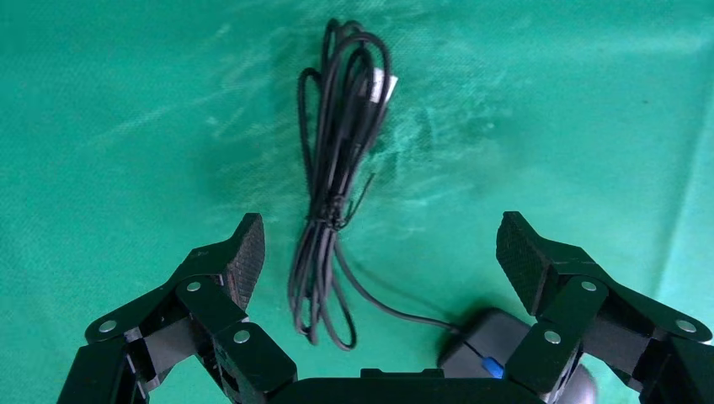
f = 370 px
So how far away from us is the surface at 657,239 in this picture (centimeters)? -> 19.1 centimeters
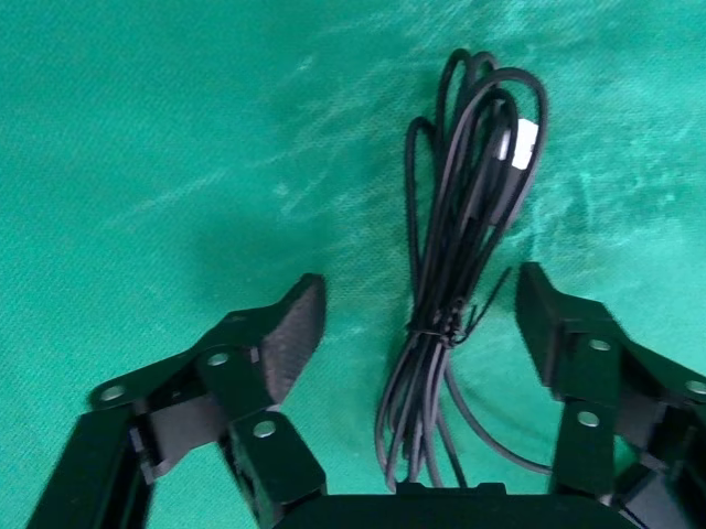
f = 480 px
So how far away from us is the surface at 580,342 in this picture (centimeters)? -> 10.7 centimeters
